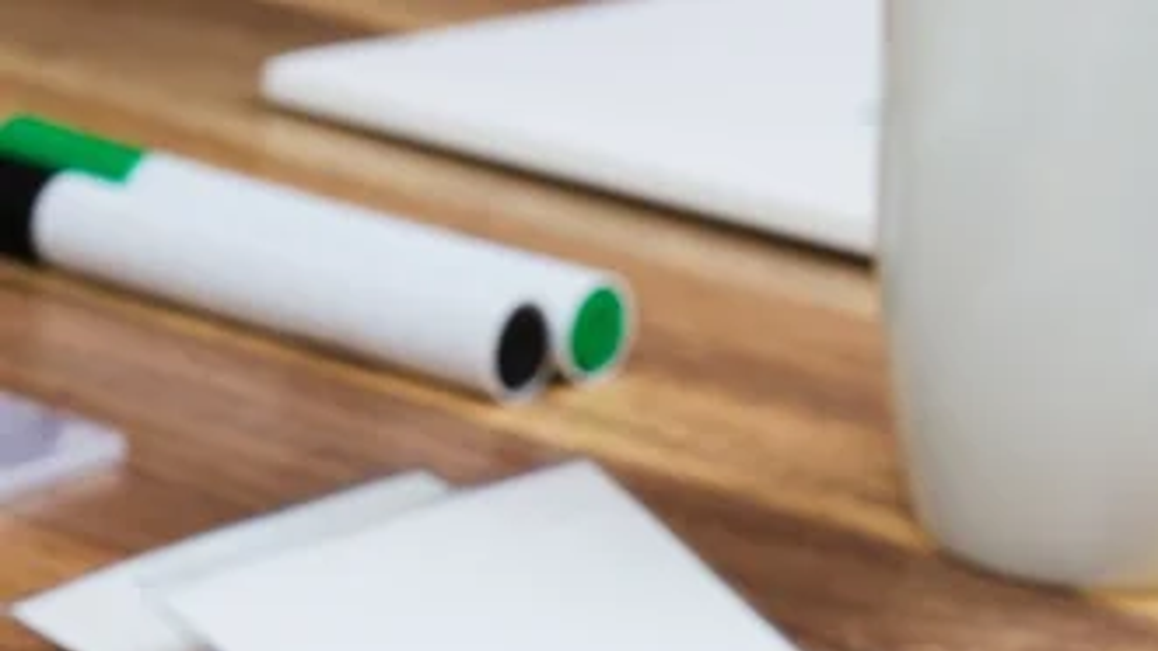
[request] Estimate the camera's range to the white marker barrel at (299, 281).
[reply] ~37.5 inches.
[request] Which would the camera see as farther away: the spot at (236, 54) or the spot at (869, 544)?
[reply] The spot at (236, 54).
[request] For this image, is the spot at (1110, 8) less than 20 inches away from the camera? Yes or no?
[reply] No.
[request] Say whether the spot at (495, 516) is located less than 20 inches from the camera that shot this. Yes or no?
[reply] No.
